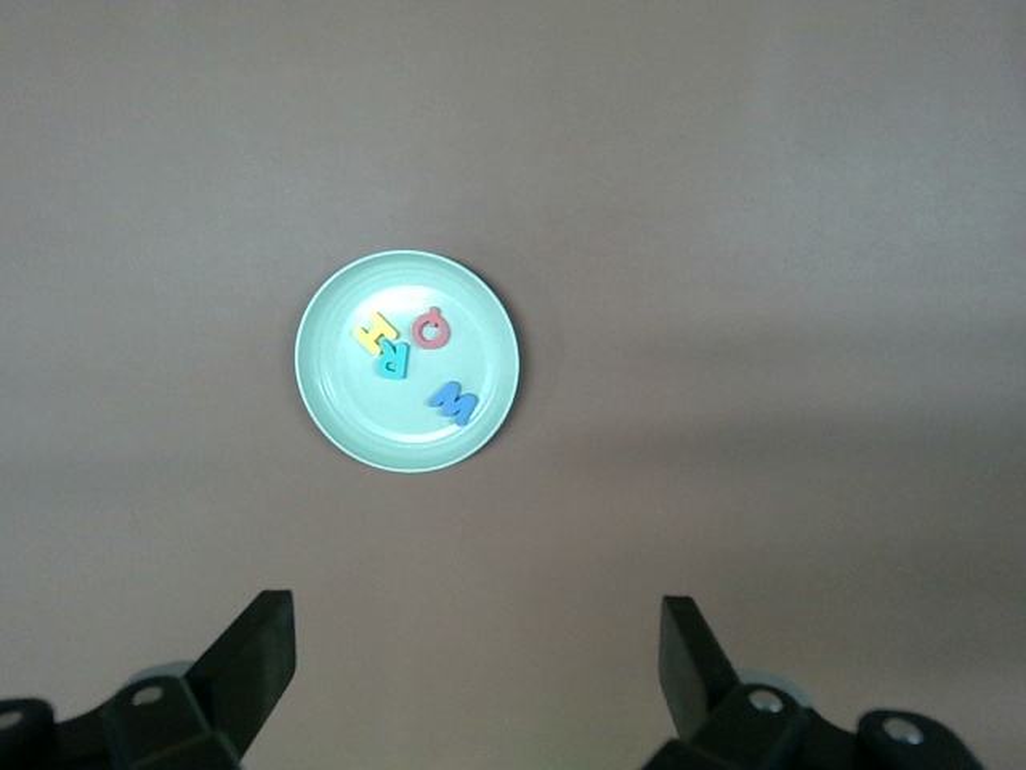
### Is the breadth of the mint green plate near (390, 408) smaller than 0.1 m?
No

